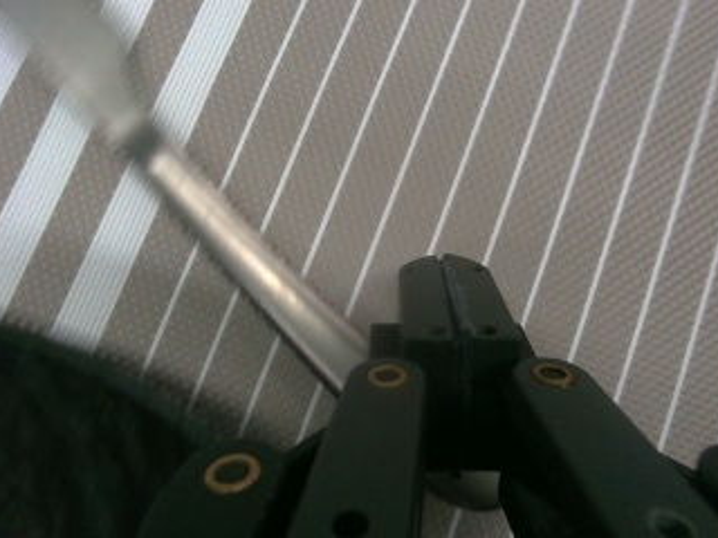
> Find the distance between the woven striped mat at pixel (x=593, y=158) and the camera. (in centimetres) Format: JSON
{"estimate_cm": 11}
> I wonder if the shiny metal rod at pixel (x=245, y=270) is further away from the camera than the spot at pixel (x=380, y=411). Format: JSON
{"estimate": true}
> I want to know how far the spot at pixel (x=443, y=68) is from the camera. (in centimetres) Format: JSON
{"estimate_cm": 12}
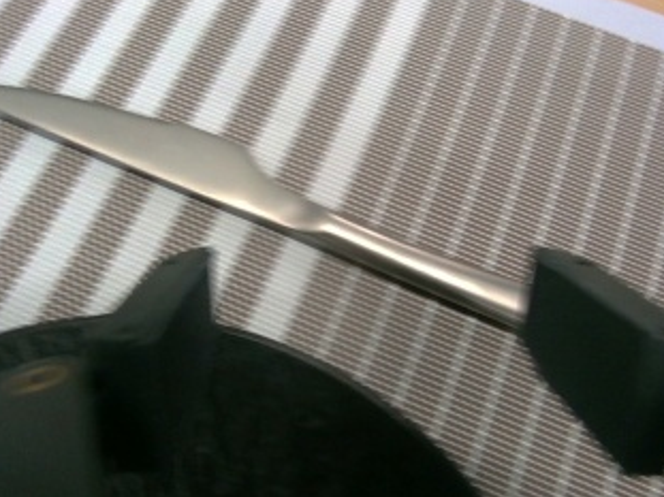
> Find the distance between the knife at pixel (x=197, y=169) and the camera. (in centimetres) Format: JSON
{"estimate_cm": 14}
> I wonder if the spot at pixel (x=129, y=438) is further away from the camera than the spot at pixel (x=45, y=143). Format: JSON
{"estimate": false}
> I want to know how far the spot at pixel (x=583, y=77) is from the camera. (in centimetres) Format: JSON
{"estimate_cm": 17}
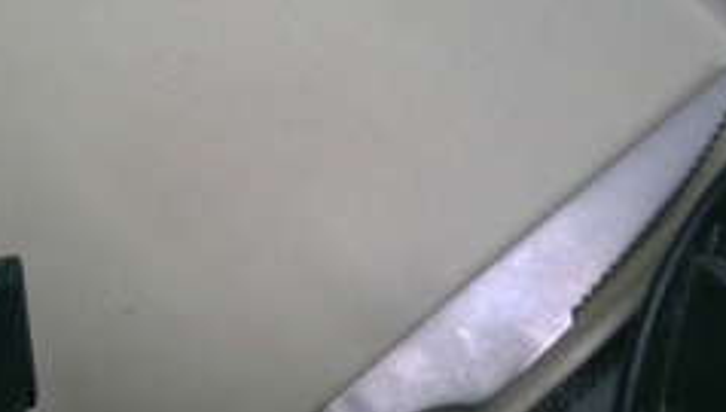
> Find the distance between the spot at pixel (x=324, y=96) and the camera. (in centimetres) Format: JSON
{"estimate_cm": 16}
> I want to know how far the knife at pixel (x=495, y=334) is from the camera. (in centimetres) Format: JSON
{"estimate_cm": 15}
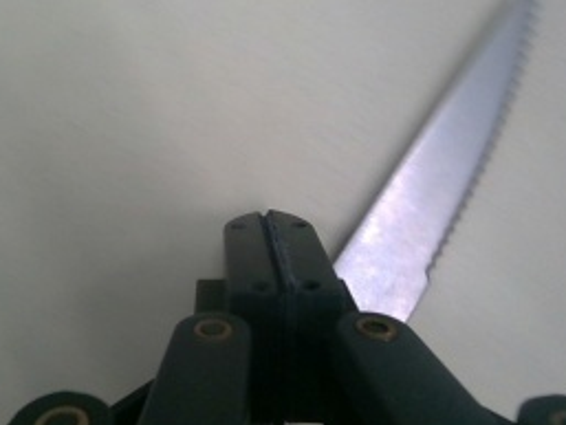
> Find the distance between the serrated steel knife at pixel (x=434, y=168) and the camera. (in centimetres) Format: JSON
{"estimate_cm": 12}
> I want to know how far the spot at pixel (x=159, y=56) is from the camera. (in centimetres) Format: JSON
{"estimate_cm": 12}
